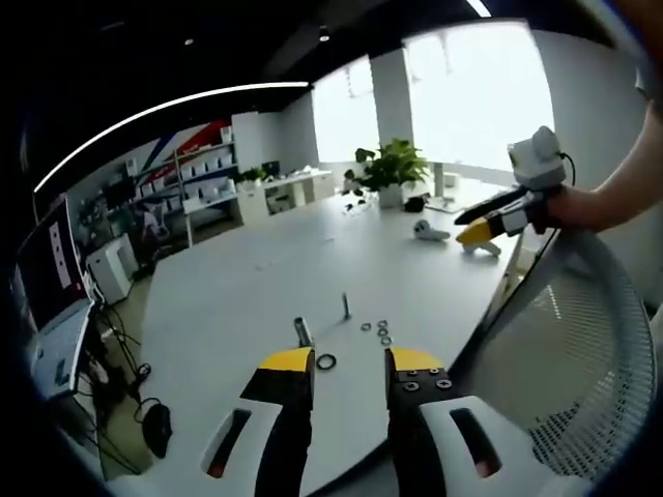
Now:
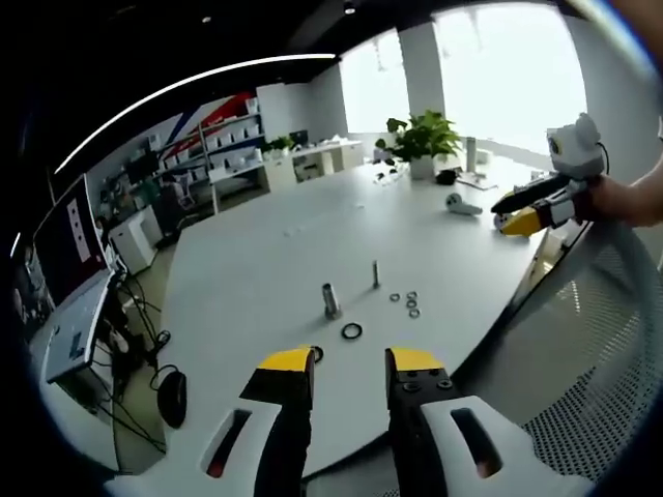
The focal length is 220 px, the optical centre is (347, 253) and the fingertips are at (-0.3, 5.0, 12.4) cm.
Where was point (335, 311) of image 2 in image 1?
[308, 343]
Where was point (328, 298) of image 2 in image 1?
[301, 332]
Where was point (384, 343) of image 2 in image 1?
[360, 371]
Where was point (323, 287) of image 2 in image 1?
[295, 321]
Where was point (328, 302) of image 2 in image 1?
[302, 336]
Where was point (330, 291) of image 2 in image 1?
[303, 324]
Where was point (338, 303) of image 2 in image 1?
[311, 336]
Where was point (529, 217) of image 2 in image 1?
[481, 227]
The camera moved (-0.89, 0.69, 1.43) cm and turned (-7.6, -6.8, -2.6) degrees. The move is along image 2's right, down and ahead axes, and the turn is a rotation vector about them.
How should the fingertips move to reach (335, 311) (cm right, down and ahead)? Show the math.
Same point in image 1: (308, 343)
Lens distortion: small
With the camera's turn undone = (308, 343) rotated by (7.6, 6.8, 2.6) degrees = (332, 308)
Shift in x = 332 - 335 = -3 px, too small to triangulate
Estimated depth ~ 35.9 cm
Right of the camera ~ -2.1 cm
Down from the camera ~ 9.7 cm
Offset = (right, down, depth) - fingertips = (-2.1, 9.7, 35.9) - (-0.3, 5.0, 12.4) = (-1.8, 4.7, 23.5) cm
Between the fingers? no
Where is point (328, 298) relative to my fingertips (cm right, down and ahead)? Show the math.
Same point in image 1: (301, 332)
Lens distortion: small
With the camera's turn undone = (301, 332) rotated by (7.6, 6.8, 2.6) degrees = (326, 298)
Shift in x = 326 - 328 = -2 px, too small to triangulate
Estimated depth ~ 34.3 cm
Right of the camera ~ -2.9 cm
Down from the camera ~ 7.2 cm
Offset = (right, down, depth) - fingertips = (-2.9, 7.2, 34.3) - (-0.3, 5.0, 12.4) = (-2.6, 2.2, 21.9) cm
Between the fingers? no
